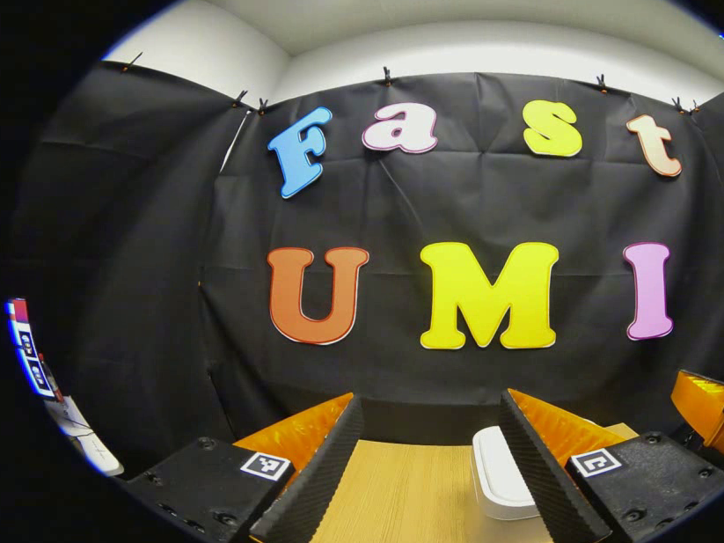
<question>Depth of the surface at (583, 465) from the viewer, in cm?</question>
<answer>4.4 cm</answer>
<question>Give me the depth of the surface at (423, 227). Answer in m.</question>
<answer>0.657 m</answer>
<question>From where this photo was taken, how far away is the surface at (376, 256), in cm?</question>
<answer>68.0 cm</answer>
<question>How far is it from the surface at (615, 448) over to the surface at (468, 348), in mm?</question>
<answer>589 mm</answer>
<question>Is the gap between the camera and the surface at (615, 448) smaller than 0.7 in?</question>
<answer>No</answer>
